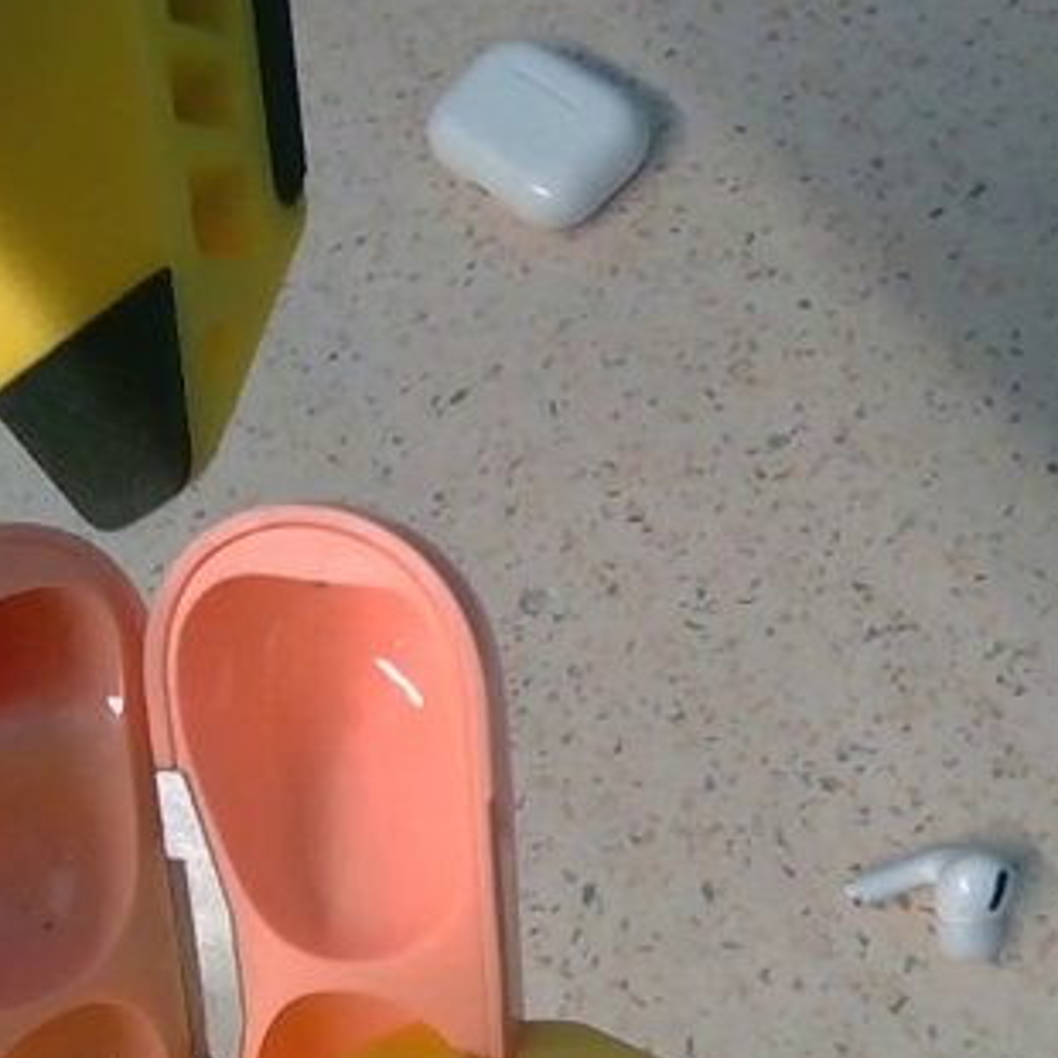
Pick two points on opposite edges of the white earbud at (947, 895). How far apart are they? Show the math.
Physical size: about 2.7 cm
Opposite edges: (870, 873), (1008, 913)
Apparent size = sqrt((1008 - 870)^2 + (913 - 873)^2) = 144 px
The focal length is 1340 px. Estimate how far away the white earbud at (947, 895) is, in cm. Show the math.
Distance = focal length * physical size / apparent size = 1340 * 2.7 / 144 = 25.1 cm
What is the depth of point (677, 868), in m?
0.295
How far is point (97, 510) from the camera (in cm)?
13.7
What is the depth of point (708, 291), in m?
0.347
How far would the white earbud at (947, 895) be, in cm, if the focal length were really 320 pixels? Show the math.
Distance = focal length * physical size / apparent size = 320 * 2.7 / 144 = 6.0 cm
